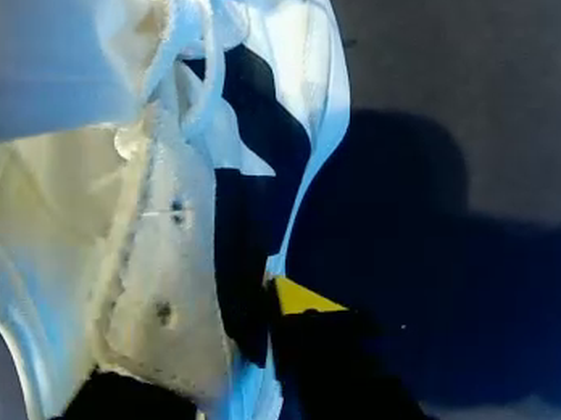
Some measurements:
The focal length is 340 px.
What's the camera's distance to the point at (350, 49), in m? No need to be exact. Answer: About 0.14 meters.
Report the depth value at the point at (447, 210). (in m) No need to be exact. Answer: The depth is 0.14 meters.
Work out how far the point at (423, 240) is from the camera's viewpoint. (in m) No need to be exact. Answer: I'd estimate 0.14 meters.
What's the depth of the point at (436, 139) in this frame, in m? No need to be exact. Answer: Depth: 0.14 meters.
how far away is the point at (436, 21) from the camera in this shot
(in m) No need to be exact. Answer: Somewhere near 0.13 meters.
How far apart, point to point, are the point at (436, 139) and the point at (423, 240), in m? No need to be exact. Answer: Roughly 0.05 meters.
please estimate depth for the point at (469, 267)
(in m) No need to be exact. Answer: 0.14 meters from the camera.
